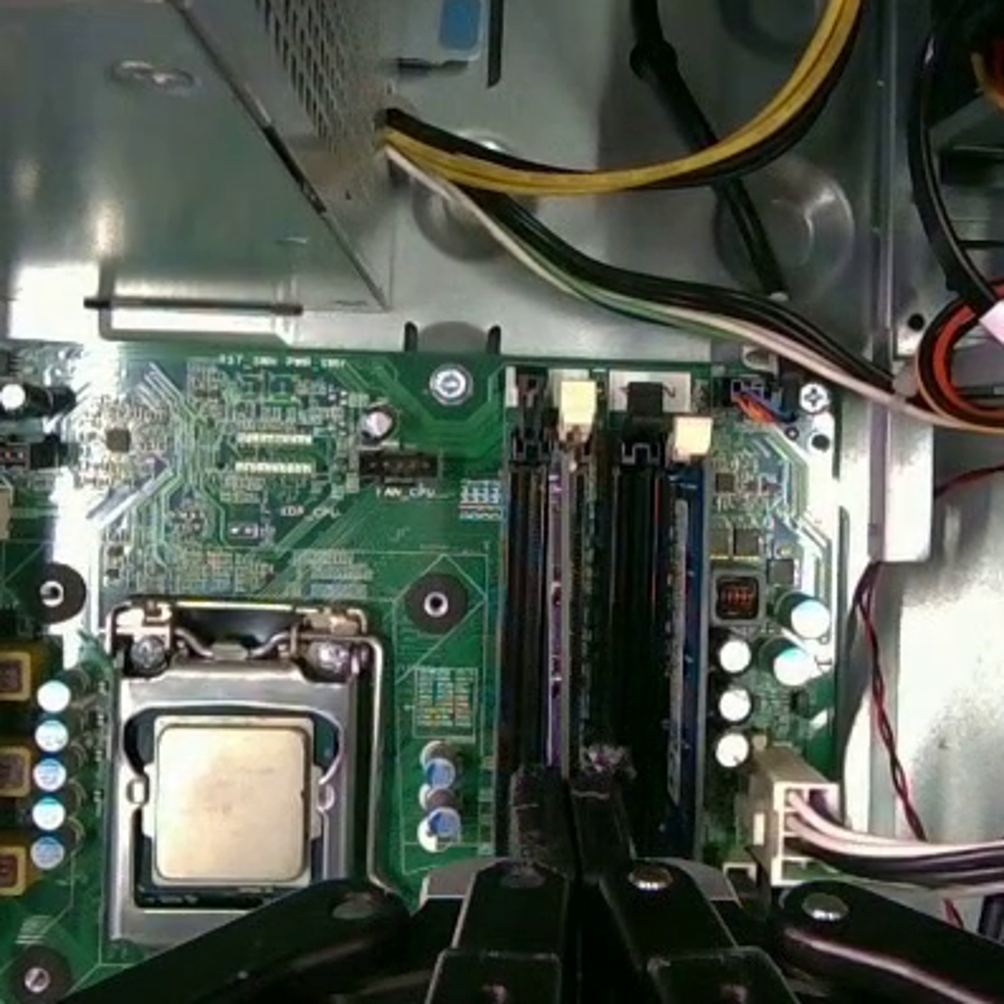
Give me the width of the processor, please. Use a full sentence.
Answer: To grasp the processor, the gripper must open about 32 mm.
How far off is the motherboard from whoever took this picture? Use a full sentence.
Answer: Seen from the camera, the motherboard lies at a depth of 201 mm.
